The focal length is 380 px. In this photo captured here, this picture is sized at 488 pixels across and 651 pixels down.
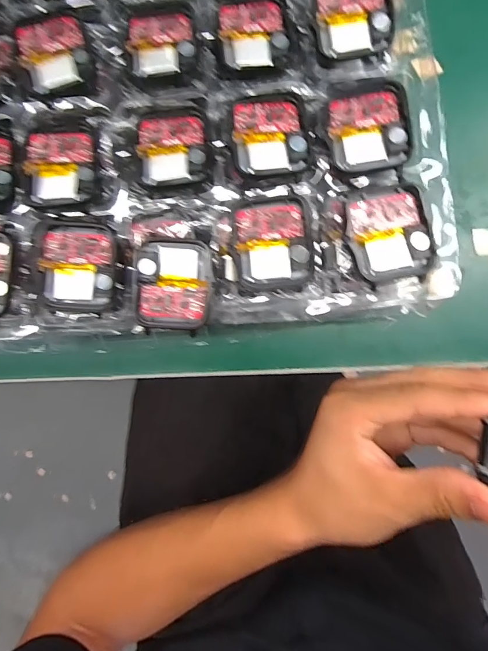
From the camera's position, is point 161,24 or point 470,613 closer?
point 161,24

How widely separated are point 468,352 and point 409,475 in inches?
3.20

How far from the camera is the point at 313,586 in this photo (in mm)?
345

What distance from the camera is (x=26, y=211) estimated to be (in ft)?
0.568

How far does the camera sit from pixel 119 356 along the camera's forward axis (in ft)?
0.747

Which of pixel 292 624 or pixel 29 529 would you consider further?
pixel 29 529

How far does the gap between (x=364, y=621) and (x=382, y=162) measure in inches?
13.12

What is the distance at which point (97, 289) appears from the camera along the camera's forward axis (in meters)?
0.181

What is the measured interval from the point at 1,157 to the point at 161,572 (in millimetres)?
294

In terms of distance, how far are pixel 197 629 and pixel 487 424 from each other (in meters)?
0.285

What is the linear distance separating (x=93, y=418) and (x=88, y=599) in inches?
26.09

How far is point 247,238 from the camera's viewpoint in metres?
0.175

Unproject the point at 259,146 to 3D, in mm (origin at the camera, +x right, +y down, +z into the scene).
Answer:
(7, -87, 170)

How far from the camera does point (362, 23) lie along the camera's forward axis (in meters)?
0.166

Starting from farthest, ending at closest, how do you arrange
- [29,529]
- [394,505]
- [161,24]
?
[29,529]
[394,505]
[161,24]

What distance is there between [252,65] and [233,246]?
0.093 metres

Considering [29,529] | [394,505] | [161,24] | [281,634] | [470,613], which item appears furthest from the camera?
[29,529]

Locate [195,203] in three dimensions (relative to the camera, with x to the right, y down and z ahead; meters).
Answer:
(-0.025, -0.062, 0.178)

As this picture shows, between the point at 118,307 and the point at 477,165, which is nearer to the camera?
the point at 118,307

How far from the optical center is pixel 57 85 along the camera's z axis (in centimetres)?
16.5

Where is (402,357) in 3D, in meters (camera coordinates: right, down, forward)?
(0.094, 0.016, 0.238)

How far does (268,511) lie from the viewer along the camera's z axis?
0.265 m

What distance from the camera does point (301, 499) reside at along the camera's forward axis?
0.252 meters
